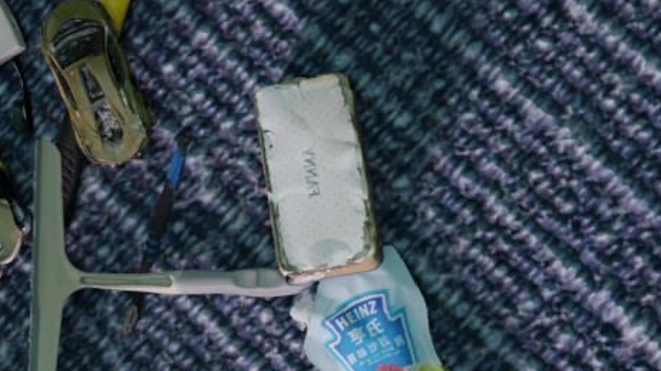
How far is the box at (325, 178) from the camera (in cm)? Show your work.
Opposite edges: (295, 79), (333, 276)
Actual span ≈ 17.0 cm
Apparent span = √((333 - 295)² + (276 - 79)²) = 201 px
Focal length ≈ 1320 px
Depth = focal length · actual span / apparent span = 1320 · 17.0 / 201 = 111.6 cm
